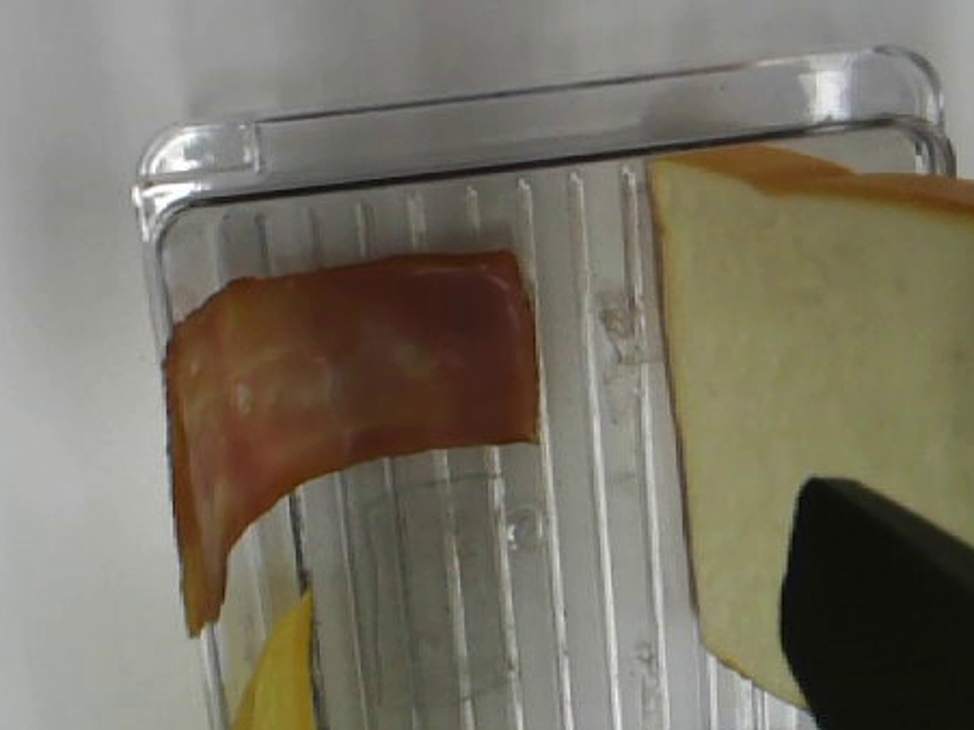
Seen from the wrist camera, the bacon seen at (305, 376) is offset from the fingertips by 9 mm to the left.
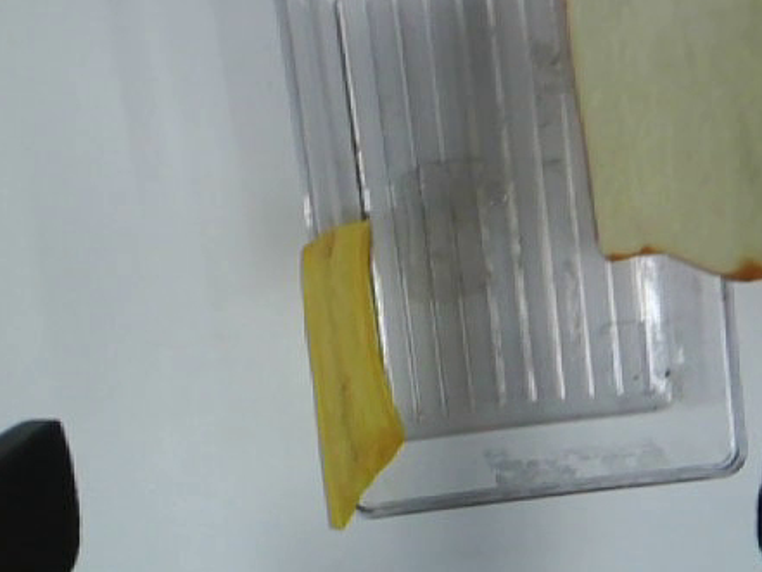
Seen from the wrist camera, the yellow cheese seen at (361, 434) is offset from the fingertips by 17 mm to the left.
